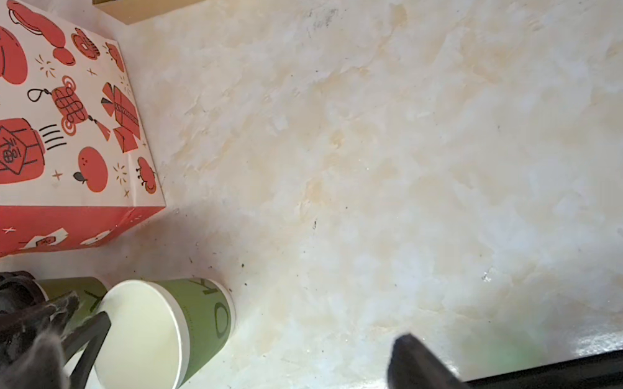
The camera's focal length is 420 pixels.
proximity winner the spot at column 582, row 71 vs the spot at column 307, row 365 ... The spot at column 582, row 71
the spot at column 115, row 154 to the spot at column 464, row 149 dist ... 30.2 cm
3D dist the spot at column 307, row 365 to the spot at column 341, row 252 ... 9.5 cm
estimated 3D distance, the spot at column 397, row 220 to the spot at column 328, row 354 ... 12.1 cm
